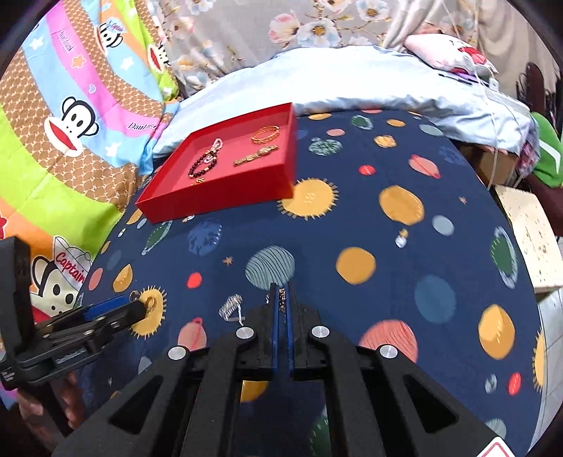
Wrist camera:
Prompt: What distance is the pale blue quilt at 352,84 from the camera at?
Response: 16.8 in

Prompt: Say how far the red tray at 225,199 is from the pale blue quilt at 352,84.
Response: 17.4 in

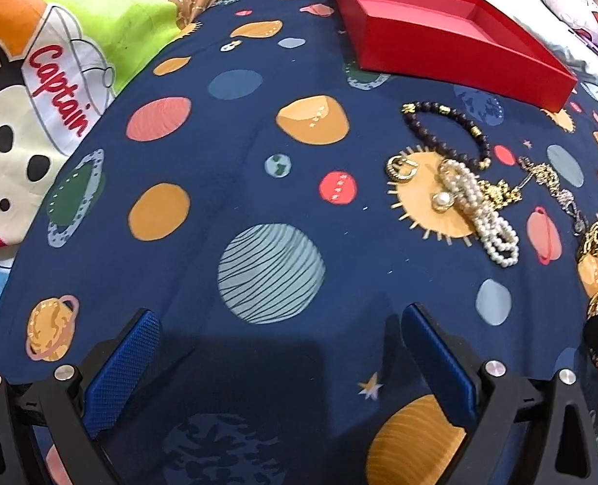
Prompt: What distance is the point at 171,360 from the camera at?
Response: 4.4 in

Prompt: Say how far the point at 361,13 is from the point at 223,257.
Response: 8.1 in

